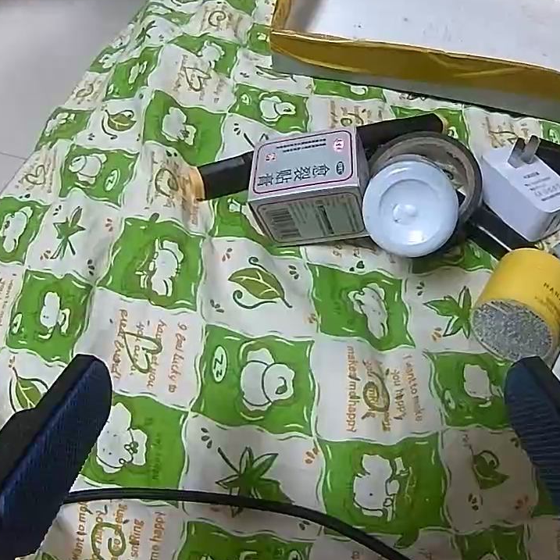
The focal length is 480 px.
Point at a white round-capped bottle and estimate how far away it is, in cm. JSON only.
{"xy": [409, 208], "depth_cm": 16.3}
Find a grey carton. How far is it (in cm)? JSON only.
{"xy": [312, 185], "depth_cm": 18.6}
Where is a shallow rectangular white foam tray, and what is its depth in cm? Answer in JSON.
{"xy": [479, 13], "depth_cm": 34.6}
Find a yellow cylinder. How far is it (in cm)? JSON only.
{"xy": [522, 310], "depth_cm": 16.9}
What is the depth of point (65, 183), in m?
0.221
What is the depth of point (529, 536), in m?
0.134
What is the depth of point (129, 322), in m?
0.182
